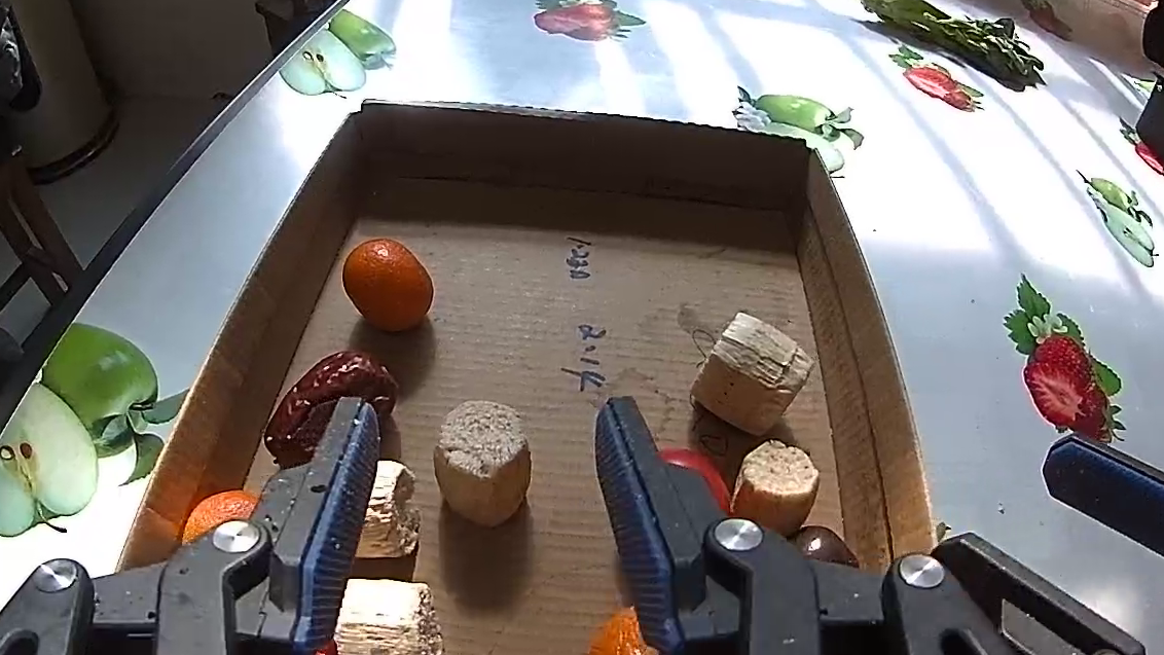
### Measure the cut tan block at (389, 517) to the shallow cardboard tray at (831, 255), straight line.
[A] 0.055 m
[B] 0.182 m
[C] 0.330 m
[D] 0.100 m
B

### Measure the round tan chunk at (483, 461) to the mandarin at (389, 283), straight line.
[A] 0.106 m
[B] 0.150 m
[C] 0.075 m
C

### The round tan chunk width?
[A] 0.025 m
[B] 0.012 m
A

